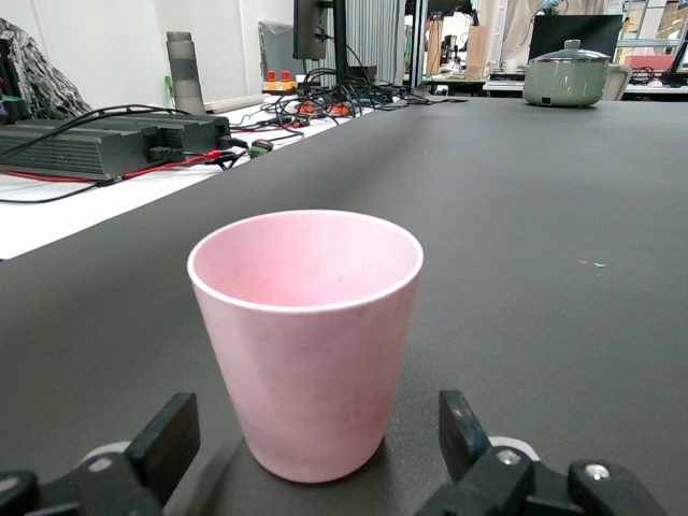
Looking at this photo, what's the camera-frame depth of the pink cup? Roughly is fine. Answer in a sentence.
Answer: The camera depth at the pink cup is 0.18 meters.
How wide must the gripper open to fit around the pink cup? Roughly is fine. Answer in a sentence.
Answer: The pink cup is approximately 0.06 meters in width.
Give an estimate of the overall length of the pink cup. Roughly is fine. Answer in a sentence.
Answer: The overall length of the pink cup works out to 0.10 meters.
